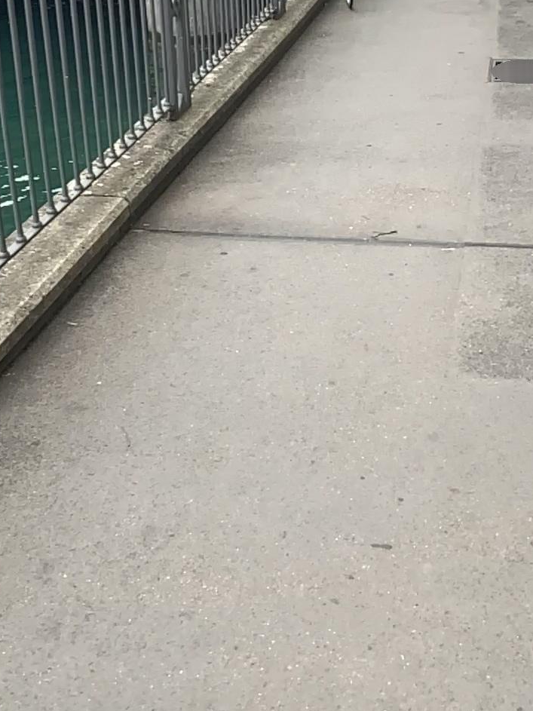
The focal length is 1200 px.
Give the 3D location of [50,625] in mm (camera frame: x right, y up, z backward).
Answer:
(-411, -514, -2407)

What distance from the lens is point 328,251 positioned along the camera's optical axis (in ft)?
13.3

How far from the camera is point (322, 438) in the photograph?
298cm

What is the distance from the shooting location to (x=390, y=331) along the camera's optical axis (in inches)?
138

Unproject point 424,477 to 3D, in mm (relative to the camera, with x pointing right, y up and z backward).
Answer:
(367, -283, -2810)

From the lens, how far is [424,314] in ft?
11.8

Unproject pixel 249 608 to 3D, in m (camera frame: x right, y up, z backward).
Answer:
(-0.03, -0.49, -2.43)

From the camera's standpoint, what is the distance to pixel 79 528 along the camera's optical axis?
269 centimetres

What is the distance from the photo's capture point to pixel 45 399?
3204 millimetres

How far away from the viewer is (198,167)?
486 cm

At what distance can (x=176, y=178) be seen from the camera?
4.78 meters

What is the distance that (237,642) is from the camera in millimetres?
2341
